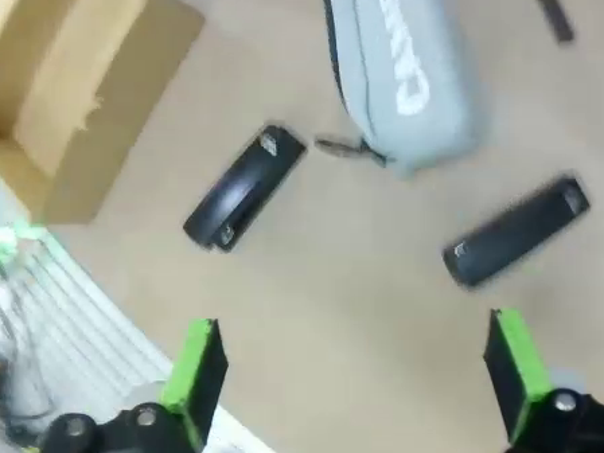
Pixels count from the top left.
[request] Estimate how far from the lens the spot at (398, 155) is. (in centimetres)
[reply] about 32.9 cm
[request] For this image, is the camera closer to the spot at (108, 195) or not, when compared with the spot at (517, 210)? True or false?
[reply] false
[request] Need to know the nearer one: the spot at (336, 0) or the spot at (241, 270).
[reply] the spot at (336, 0)
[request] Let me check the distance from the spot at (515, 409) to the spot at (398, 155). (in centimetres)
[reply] about 24.3 cm
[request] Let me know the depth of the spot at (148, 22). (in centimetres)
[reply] about 37.5 cm
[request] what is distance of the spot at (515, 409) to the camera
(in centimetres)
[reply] about 10.5 cm
